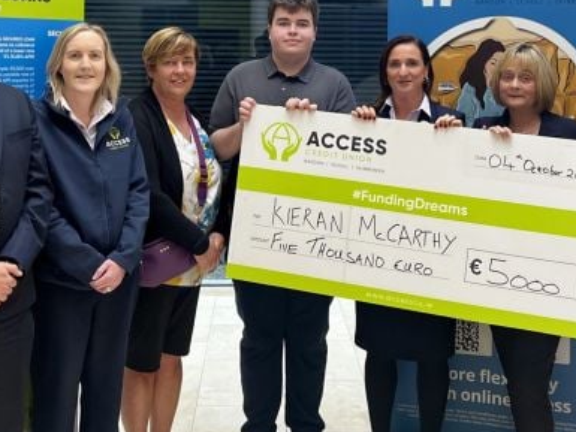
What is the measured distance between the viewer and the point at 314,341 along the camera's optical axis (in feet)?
9.30

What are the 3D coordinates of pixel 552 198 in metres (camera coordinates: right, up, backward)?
(0.80, 0.05, -2.35)

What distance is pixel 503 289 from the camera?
2.41 meters

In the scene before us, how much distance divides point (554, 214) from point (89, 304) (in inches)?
56.0

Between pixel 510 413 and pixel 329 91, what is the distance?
1378 mm

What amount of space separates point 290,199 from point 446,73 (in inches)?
30.3

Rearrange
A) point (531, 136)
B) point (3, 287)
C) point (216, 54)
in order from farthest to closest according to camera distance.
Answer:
point (216, 54) → point (531, 136) → point (3, 287)

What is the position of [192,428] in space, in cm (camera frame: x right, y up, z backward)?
(-43, -96, -349)

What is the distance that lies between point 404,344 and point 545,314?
477 millimetres

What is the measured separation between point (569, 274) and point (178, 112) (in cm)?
136

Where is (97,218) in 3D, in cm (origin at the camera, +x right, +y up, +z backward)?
(-55, -1, -224)

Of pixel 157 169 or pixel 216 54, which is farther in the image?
pixel 216 54

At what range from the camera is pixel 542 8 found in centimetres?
271

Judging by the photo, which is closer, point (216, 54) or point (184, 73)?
point (184, 73)

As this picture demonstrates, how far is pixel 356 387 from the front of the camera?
4.04 metres

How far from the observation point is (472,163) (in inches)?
95.4

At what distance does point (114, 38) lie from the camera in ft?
18.0

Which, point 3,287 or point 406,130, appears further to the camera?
point 406,130

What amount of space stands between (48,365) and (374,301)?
1.04 m

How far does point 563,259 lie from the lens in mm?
2349

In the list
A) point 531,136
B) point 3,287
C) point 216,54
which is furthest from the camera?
point 216,54

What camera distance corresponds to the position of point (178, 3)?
5.51 m

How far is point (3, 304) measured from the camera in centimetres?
209
